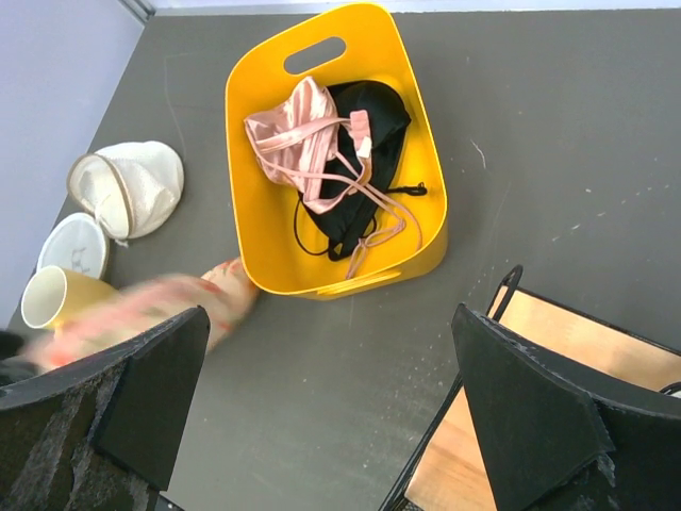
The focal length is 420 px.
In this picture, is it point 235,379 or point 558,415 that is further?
point 235,379

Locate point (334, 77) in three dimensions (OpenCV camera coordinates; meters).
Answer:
(-0.007, -0.235, 0.536)

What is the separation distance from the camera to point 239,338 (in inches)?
20.73

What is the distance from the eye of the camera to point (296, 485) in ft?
1.484

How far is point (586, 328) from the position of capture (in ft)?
0.822

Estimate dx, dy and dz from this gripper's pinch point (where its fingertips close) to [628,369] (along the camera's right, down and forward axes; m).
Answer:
(0.170, 0.044, 0.088)

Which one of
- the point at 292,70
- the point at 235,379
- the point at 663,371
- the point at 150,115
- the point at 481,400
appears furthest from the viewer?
the point at 150,115

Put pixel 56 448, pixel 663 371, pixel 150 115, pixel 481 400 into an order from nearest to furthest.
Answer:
1. pixel 56 448
2. pixel 481 400
3. pixel 663 371
4. pixel 150 115

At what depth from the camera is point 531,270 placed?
428 millimetres

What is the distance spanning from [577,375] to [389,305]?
38.4 centimetres

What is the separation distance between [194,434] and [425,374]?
0.296 meters

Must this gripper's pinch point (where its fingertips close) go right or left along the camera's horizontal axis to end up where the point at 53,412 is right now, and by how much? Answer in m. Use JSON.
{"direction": "left", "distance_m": 0.044}

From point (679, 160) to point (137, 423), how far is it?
513 millimetres

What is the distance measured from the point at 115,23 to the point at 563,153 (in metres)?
0.814

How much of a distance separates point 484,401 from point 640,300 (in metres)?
0.360

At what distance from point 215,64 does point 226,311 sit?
0.445m

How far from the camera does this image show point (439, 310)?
0.450 metres

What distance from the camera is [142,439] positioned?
0.327ft

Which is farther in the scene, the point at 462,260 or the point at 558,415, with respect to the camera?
the point at 462,260

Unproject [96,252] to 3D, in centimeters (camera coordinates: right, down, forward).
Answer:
(-38.2, -1.0, 64.8)

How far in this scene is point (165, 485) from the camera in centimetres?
11.4

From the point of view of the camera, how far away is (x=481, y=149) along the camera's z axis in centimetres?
48.3

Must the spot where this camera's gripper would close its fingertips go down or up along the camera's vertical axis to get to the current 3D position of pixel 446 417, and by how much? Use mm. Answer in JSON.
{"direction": "down", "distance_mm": 81}

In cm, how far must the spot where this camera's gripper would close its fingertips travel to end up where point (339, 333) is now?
34.0

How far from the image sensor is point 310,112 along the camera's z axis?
493mm

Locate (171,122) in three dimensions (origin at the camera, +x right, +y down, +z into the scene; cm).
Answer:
(-27.7, -22.4, 68.2)
